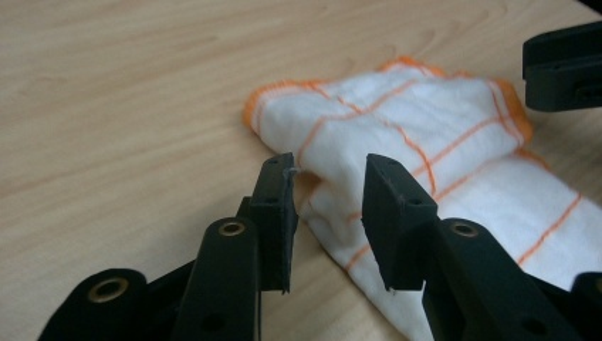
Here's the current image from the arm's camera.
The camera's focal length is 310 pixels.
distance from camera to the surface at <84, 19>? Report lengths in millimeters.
approx. 198 millimetres
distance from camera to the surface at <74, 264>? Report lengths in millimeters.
approx. 121 millimetres
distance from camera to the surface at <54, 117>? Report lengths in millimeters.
approx. 156 millimetres
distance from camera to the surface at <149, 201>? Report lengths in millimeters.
approx. 140 millimetres
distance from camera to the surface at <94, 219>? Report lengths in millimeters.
approx. 132 millimetres
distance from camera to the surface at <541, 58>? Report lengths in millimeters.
approx. 164 millimetres
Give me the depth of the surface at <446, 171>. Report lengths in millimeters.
approx. 148 millimetres
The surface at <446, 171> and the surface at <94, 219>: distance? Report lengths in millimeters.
approx. 161 millimetres
